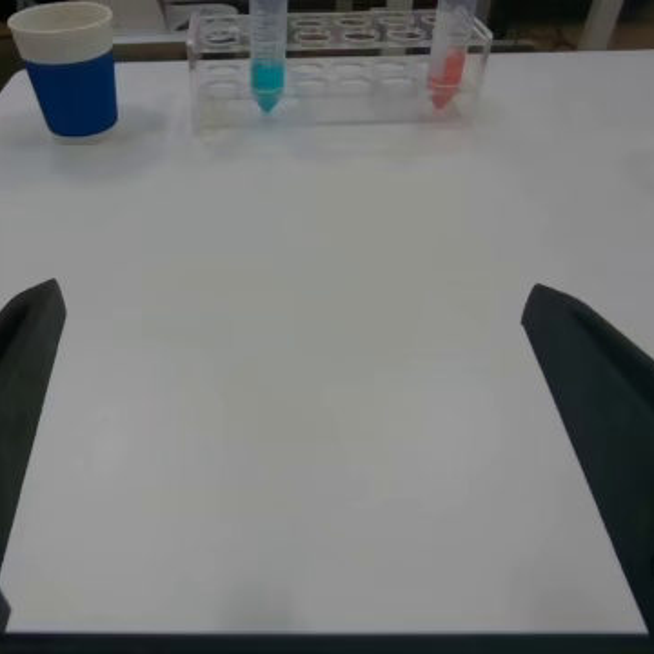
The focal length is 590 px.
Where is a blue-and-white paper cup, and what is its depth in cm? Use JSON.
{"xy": [62, 33], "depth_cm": 41.6}
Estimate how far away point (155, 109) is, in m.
0.529
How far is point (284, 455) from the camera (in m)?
0.263
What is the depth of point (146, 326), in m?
0.325
